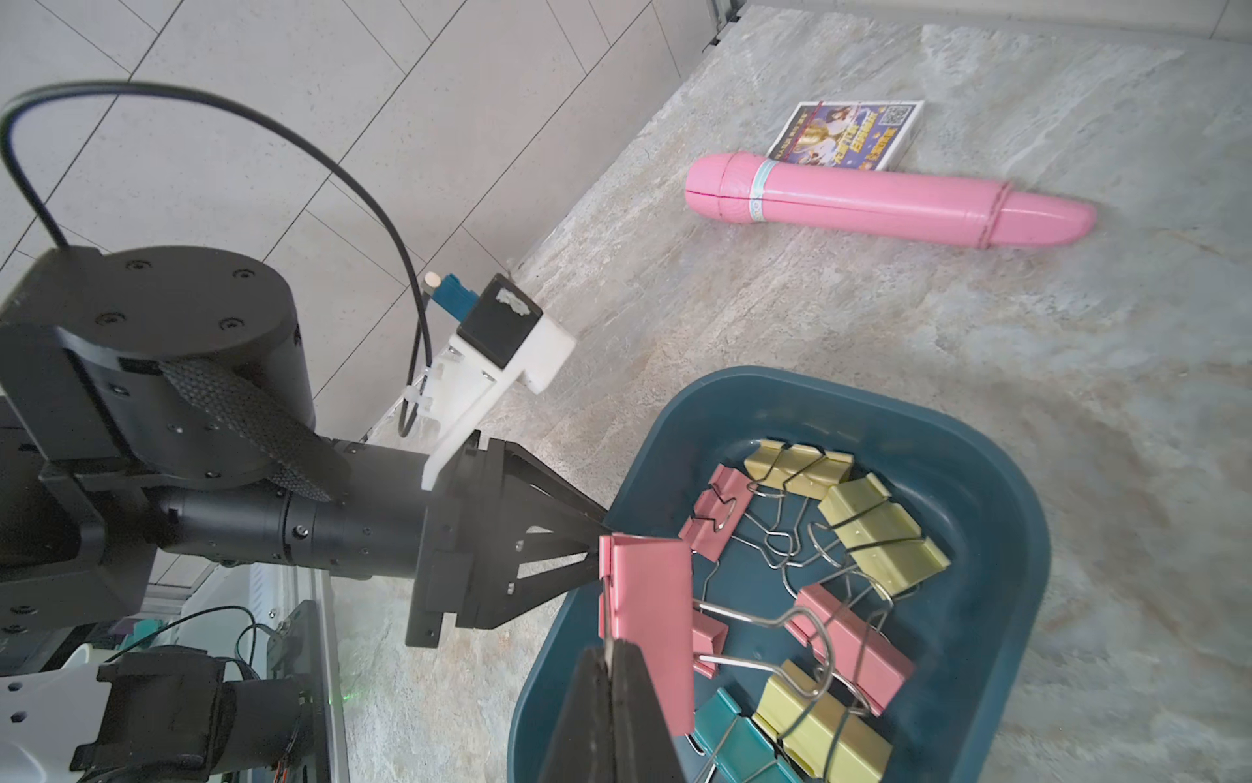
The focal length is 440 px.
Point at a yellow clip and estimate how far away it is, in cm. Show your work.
Pixel: (776, 463)
Opposite edges: (792, 492), (802, 445)
Size in pixels = √((802 − 792)² + (492 − 445)²) = 48 px
Physical size ≈ 2.6 cm
Depth = focal length × physical size ÷ size in pixels = 440 × 2.6 ÷ 48 = 23.8 cm
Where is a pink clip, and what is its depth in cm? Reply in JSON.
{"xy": [884, 664], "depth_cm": 19.2}
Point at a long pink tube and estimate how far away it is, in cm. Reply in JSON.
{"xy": [741, 188], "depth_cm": 31.4}
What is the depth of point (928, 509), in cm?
21.6
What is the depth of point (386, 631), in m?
0.399
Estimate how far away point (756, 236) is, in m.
0.338
